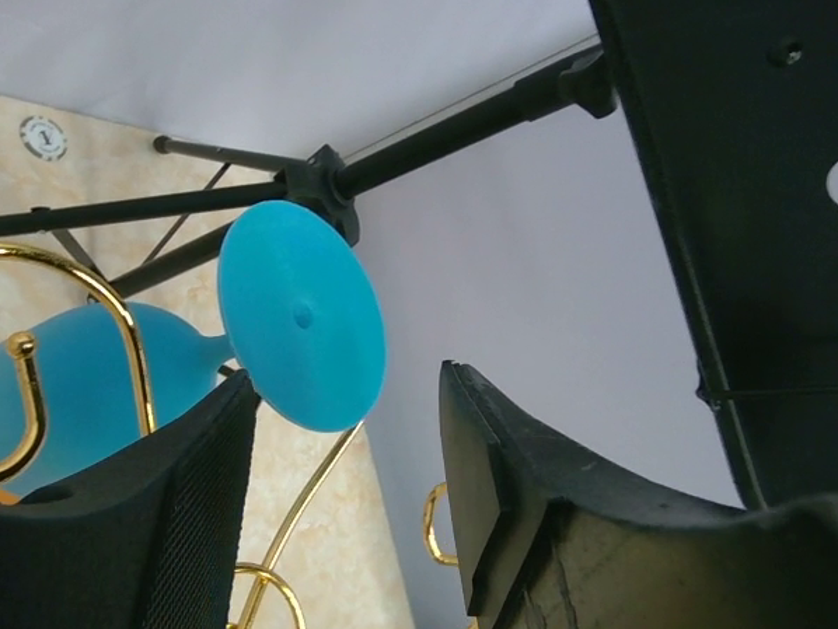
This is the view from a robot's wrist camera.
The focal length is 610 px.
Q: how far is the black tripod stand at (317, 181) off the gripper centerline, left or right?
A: Left: 22 mm.
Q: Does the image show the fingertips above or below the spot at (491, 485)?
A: Above.
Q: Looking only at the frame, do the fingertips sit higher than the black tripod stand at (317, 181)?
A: No.
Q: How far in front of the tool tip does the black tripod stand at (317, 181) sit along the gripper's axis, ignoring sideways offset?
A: 202 mm.
